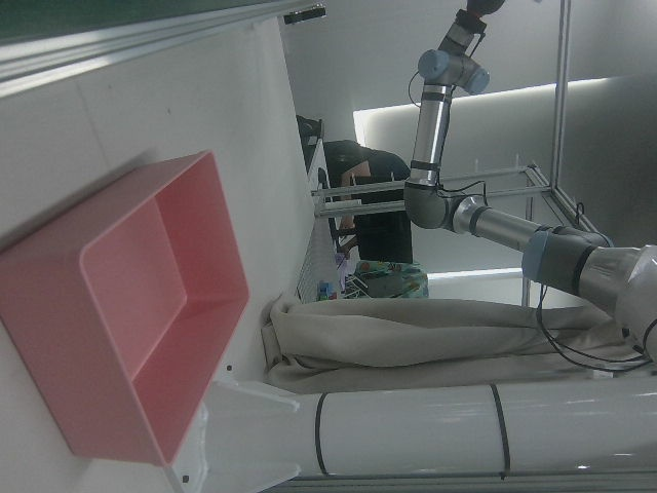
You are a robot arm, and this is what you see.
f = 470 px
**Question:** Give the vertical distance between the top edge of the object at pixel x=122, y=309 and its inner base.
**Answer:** About 9.8 centimeters

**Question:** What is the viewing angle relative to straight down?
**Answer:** About 81°

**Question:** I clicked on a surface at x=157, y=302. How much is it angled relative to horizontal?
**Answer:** About 1°

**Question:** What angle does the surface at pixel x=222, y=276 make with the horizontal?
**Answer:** About 89°

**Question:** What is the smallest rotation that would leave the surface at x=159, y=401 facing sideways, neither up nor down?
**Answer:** About 0°

